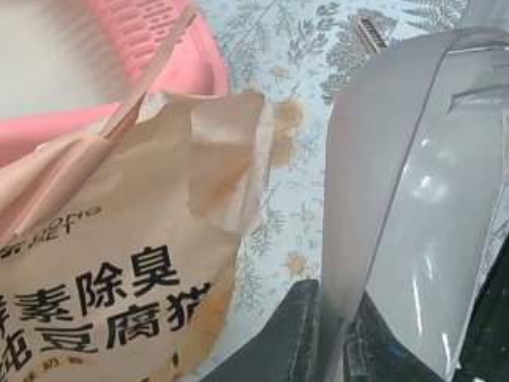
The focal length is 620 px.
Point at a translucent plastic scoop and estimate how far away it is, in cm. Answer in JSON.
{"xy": [419, 142], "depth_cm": 14.9}
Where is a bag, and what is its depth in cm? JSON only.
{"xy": [68, 280], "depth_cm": 27.3}
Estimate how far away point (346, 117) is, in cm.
15.2
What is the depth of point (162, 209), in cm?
29.6
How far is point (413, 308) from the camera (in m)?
0.148
